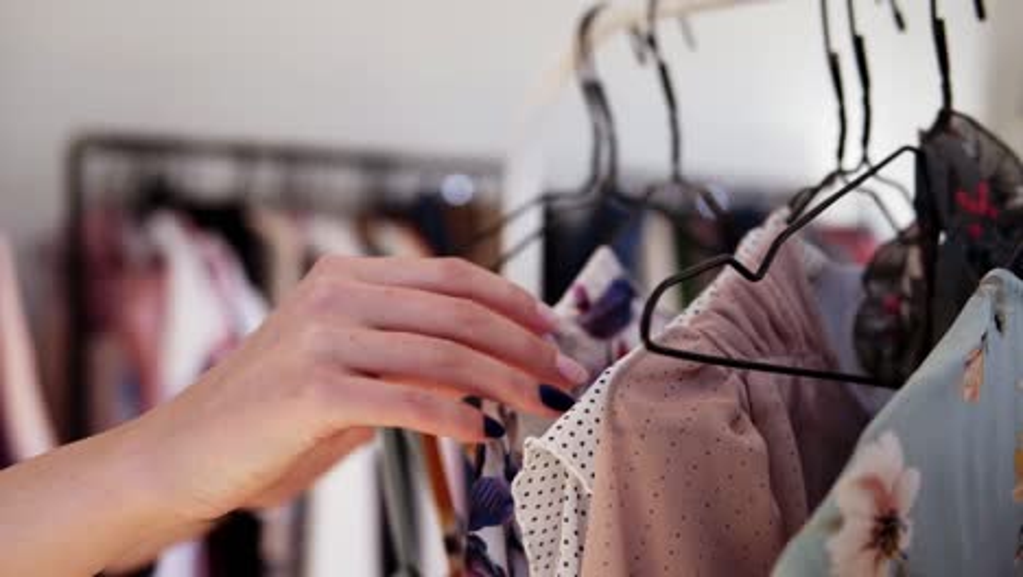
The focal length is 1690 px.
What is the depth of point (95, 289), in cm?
328.5
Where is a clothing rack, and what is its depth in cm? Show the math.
Position in the image: (191, 154)
Endpoints: (64, 272), (497, 162)
Apparent size = √((497 − 64)² + (272 − 162)²) = 447 px
True size ≈ 90.0 cm
Depth = focal length × true size / apparent size = 1690 × 90.0 / 447 = 340.3 cm
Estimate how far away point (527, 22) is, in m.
4.25
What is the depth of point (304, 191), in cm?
371.1
